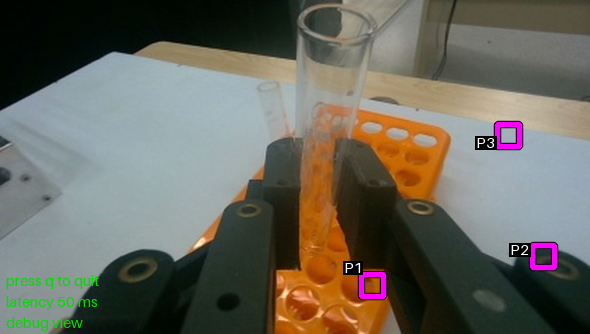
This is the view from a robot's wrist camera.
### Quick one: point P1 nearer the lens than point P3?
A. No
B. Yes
B. Yes

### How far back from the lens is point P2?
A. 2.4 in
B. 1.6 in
A. 2.4 in

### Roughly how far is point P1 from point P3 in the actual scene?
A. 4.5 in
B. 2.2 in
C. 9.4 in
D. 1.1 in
C. 9.4 in

